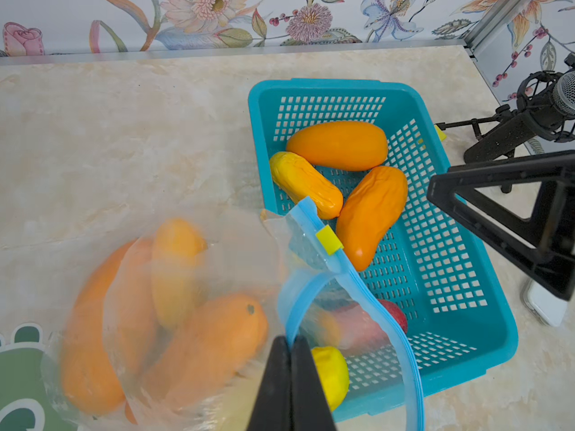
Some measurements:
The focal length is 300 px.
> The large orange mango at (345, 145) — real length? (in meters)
around 0.143 m
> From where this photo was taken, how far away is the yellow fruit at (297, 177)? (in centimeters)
around 39.7 cm
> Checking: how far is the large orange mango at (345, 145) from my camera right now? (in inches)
around 16.6 in
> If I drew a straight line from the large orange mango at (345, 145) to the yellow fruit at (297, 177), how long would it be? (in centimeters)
around 8.3 cm
